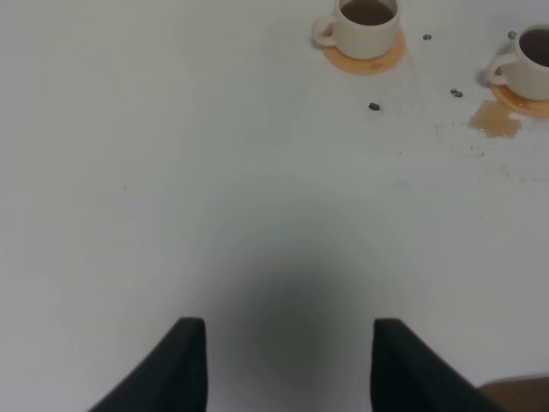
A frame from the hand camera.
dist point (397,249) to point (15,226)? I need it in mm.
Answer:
276 millimeters
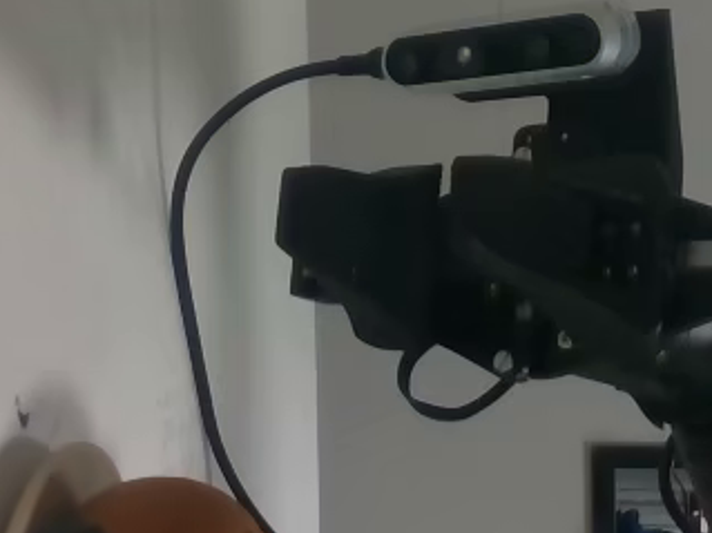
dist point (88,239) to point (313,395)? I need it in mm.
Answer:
439 millimeters
